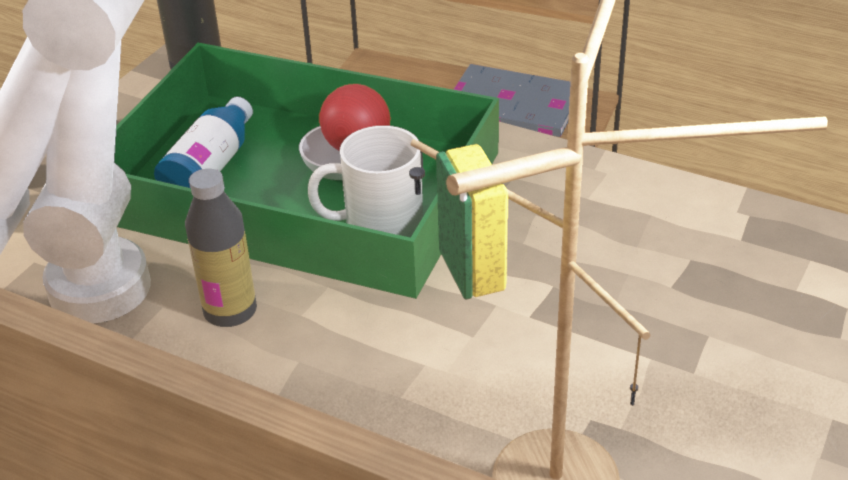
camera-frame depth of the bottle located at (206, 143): 1343 mm
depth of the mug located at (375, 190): 1217 mm
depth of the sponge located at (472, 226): 788 mm
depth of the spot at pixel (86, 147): 1091 mm
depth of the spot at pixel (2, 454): 694 mm
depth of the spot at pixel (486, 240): 798 mm
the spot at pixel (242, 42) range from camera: 3357 mm
